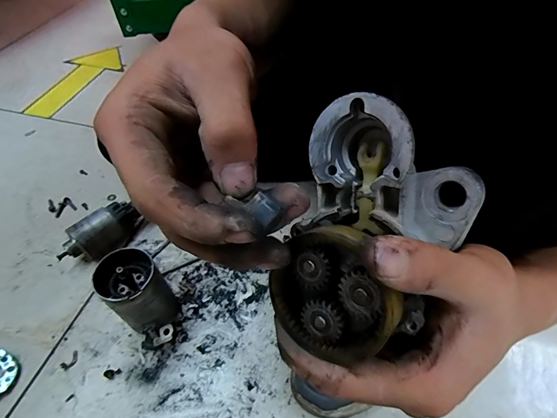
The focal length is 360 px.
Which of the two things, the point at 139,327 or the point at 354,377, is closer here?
the point at 354,377

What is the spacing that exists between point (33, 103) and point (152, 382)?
653mm

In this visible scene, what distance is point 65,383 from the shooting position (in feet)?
1.337

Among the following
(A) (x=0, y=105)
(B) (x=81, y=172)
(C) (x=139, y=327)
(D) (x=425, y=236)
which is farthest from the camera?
(A) (x=0, y=105)

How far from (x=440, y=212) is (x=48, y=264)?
0.535 m

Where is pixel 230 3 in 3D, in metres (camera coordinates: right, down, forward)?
(-0.031, -0.136, 0.244)

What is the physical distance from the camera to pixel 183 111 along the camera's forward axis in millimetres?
157

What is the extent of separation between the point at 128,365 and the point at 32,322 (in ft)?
0.463

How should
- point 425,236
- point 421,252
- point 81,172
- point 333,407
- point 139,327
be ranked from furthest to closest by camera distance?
point 81,172 → point 139,327 → point 333,407 → point 425,236 → point 421,252

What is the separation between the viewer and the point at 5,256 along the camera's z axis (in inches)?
20.26

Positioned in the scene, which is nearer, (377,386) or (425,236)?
(377,386)

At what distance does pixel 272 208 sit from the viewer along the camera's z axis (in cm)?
13.8

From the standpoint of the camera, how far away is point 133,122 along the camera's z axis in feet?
0.464

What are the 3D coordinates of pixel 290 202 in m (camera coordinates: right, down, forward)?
(0.006, -0.002, 0.150)

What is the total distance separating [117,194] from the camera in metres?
0.605

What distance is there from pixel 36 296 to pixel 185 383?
238mm

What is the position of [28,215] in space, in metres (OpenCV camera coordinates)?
(-0.383, 0.011, 0.568)

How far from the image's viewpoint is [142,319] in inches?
16.12

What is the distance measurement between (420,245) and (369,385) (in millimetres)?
65

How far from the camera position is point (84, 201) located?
590mm

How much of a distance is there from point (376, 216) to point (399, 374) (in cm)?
6.9

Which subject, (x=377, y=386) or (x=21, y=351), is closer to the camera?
(x=377, y=386)

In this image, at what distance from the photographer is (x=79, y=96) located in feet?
2.606
